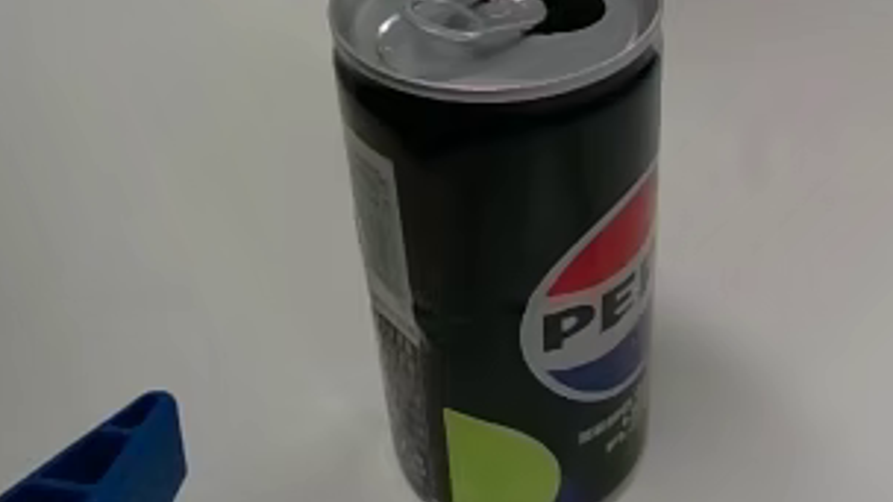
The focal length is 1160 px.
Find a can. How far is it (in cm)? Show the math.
Location: (497, 265)
Edge pixels: (359, 230), (653, 230)
Span in the image = 653 − 359 = 294 px
Physical span ≈ 4.8 cm
Depth = focal length × physical span / span in the image = 1160 × 4.8 / 294 = 18.9 cm
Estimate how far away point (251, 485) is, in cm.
22.7
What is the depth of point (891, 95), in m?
0.339
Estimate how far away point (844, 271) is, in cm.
27.8
